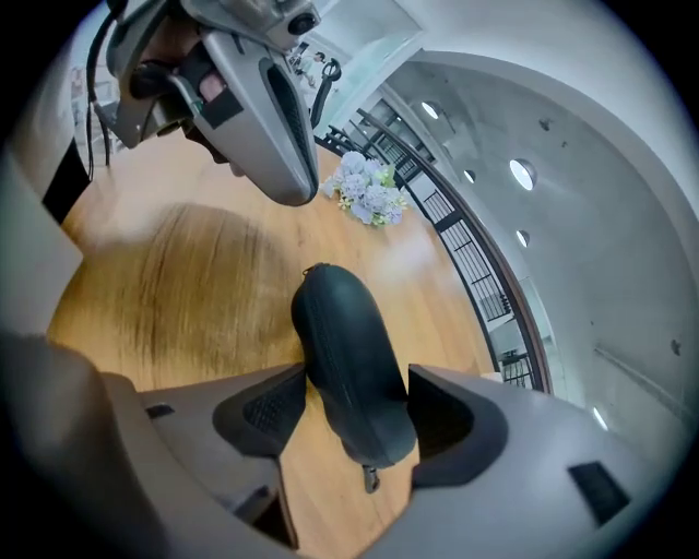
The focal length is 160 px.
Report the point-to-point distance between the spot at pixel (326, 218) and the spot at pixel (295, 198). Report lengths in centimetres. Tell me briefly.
Approximately 15.1 cm.
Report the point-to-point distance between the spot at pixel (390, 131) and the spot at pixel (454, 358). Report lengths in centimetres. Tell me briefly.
Approximately 191.2 cm.
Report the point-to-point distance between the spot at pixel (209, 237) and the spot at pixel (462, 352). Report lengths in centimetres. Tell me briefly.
Approximately 51.0 cm.
